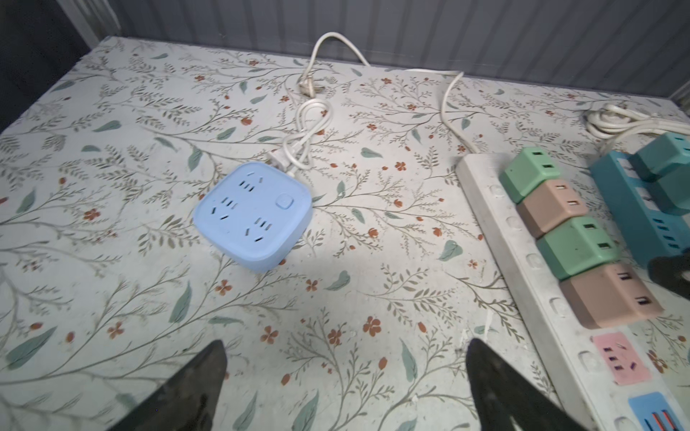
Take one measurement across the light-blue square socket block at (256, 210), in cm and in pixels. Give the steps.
Real span ≈ 9.9 cm
Endpoints: (224, 253), (285, 173)
Span in the image = sqrt((285 - 224)^2 + (253 - 173)^2) = 101 px
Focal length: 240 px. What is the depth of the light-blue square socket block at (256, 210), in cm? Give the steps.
Depth = focal length * real span / span in the image = 240 * 9.9 / 101 = 23.5 cm
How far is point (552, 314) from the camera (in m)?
0.220
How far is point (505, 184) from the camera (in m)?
0.289
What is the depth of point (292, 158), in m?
0.281
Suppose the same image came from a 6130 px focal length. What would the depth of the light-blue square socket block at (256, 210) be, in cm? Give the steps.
Depth = focal length * real span / span in the image = 6130 * 9.9 / 101 = 600.9 cm
